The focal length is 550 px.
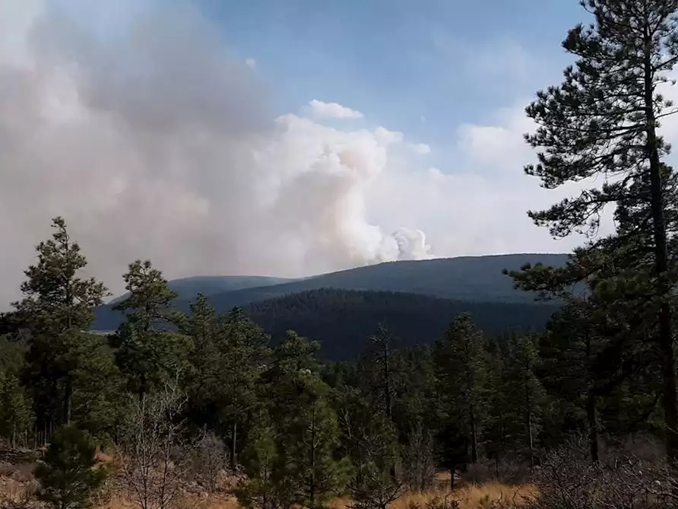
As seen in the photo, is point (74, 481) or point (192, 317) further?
point (192, 317)

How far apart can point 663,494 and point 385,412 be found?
30.1 meters

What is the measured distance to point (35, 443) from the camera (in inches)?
1328

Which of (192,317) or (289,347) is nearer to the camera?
(289,347)

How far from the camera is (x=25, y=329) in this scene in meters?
24.1

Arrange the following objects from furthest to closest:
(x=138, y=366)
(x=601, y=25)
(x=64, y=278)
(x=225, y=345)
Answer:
(x=225, y=345) > (x=138, y=366) > (x=64, y=278) > (x=601, y=25)

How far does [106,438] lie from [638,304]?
2401 cm

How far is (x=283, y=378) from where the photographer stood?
20.1m

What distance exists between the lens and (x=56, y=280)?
951 inches

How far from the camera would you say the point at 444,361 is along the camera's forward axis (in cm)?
4232

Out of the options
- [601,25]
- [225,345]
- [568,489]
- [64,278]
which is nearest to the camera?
[568,489]

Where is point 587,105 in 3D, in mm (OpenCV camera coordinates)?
(5240, -3164, 12265)

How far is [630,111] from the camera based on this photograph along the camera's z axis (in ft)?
39.6

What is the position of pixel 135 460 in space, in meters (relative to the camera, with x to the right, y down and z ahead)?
(-5.34, 5.40, 13.95)

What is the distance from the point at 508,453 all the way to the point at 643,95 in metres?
41.3

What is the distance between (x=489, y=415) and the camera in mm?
47128

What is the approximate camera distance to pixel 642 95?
40.2 ft

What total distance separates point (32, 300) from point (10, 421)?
1074 inches

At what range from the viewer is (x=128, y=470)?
47.7 feet

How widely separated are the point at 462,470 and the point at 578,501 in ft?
122

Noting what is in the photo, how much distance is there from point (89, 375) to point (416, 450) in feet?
50.1

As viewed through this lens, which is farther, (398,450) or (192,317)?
(192,317)

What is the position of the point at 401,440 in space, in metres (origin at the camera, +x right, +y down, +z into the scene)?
(5.84, 17.80, 53.33)
